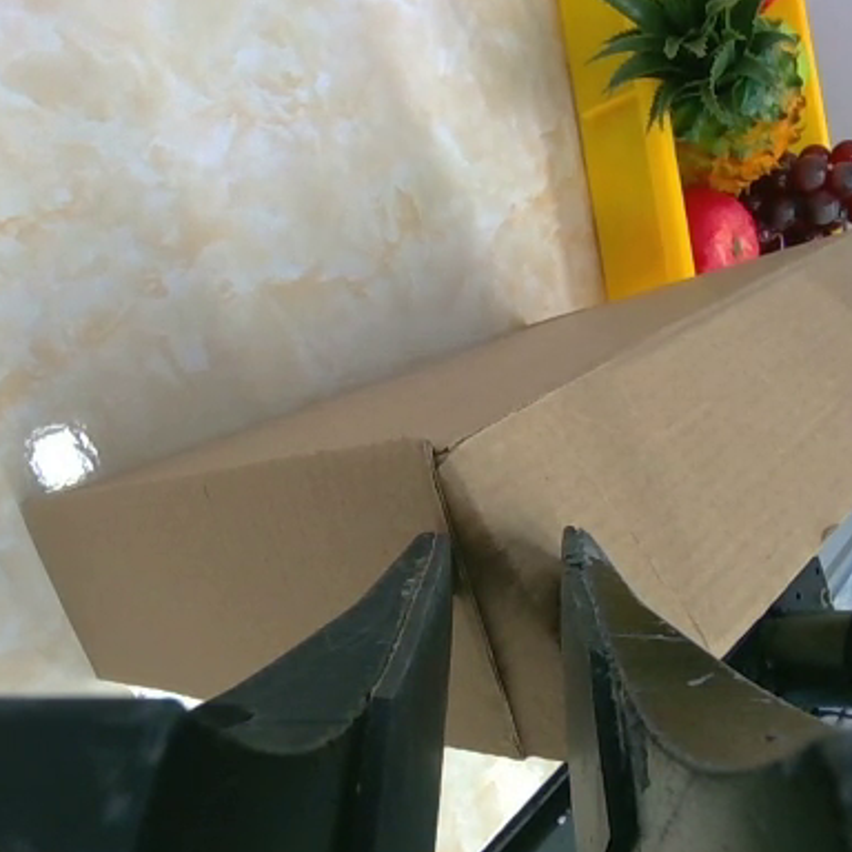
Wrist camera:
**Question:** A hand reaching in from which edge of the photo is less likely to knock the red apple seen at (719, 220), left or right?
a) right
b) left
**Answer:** b)

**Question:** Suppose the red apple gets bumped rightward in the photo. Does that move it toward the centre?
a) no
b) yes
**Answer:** a)

